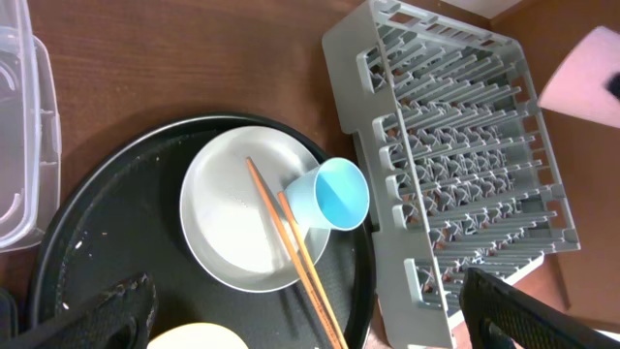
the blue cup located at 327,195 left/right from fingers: right 2.0 cm
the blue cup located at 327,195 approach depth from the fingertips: 25.3 cm
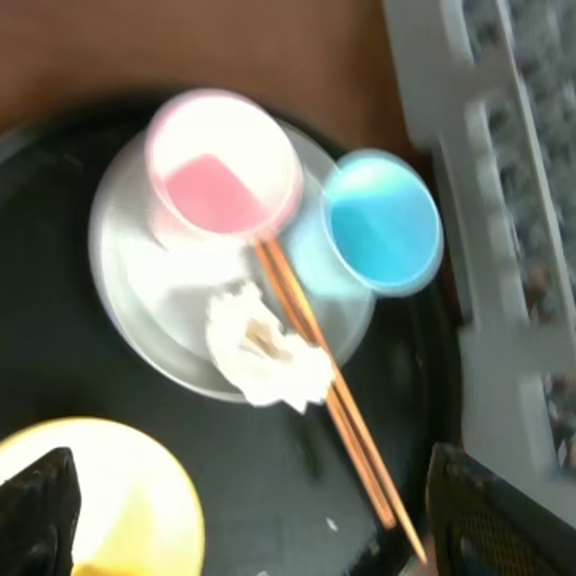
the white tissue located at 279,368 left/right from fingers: right 1.3 cm
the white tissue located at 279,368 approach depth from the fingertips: 17.6 cm
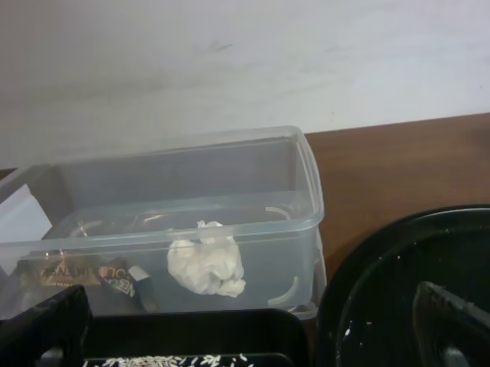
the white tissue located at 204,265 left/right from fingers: left 3.9 cm
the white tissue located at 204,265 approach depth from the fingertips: 14.1 cm
